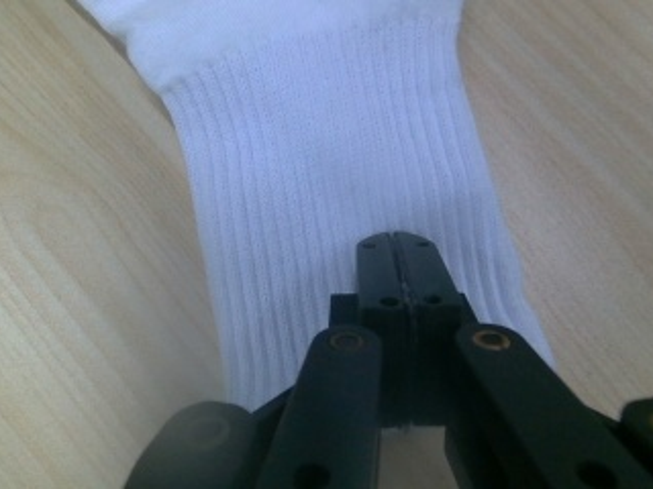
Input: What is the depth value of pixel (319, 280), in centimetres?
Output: 10.6
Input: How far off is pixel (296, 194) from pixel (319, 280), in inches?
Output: 0.8
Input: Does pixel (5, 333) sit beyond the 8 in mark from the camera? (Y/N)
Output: N
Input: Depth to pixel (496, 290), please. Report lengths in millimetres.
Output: 104
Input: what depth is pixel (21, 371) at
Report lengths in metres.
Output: 0.121
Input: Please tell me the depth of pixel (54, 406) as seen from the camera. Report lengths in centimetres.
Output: 12.1
